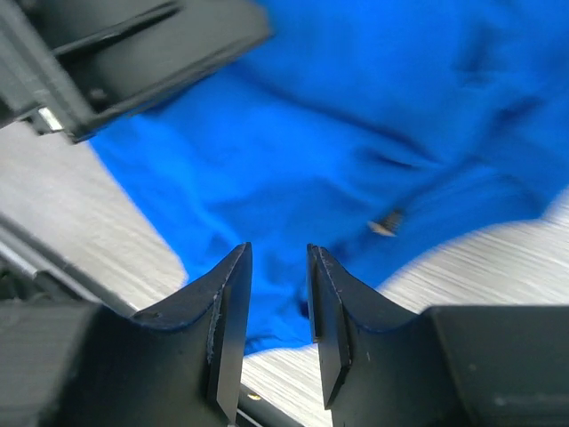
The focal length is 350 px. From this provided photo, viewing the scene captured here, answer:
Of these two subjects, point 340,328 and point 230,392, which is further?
point 230,392

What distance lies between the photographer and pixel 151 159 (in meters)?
0.233

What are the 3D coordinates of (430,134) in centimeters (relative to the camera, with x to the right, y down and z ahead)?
(6.9, -3.7, 16.5)

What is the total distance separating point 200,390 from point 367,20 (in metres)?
0.169

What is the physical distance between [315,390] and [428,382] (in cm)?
23.1

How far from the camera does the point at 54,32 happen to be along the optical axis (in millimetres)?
113

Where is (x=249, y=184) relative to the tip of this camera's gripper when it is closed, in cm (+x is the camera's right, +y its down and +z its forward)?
(-1.8, -3.5, 5.4)

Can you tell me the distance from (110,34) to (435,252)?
17.9cm

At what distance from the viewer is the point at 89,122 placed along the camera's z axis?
0.364 ft

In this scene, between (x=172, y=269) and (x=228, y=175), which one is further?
(x=172, y=269)

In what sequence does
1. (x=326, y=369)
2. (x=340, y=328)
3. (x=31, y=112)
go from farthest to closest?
(x=31, y=112) > (x=326, y=369) > (x=340, y=328)

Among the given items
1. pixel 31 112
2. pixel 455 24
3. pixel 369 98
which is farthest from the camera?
pixel 369 98

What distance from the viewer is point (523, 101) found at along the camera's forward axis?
0.154 m

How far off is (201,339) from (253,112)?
0.157 m

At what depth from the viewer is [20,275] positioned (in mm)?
390

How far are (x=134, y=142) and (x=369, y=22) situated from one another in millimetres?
165

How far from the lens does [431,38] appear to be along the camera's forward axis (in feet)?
0.508

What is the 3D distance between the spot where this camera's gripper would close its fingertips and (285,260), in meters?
0.054

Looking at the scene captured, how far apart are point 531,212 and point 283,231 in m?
0.124

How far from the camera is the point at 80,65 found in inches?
4.66

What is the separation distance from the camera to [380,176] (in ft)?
0.582

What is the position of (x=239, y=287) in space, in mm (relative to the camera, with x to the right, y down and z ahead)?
(-15, 24, 111)

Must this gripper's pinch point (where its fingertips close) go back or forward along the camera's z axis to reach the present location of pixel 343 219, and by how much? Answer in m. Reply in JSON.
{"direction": "forward", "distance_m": 0.040}

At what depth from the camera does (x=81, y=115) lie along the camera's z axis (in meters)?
0.109

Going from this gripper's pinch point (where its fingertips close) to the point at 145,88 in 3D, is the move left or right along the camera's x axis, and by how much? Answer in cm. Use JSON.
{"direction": "left", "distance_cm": 4.9}

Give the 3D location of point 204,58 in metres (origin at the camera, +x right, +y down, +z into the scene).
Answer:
(-0.031, -0.059, 0.133)

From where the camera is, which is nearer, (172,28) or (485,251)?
(172,28)
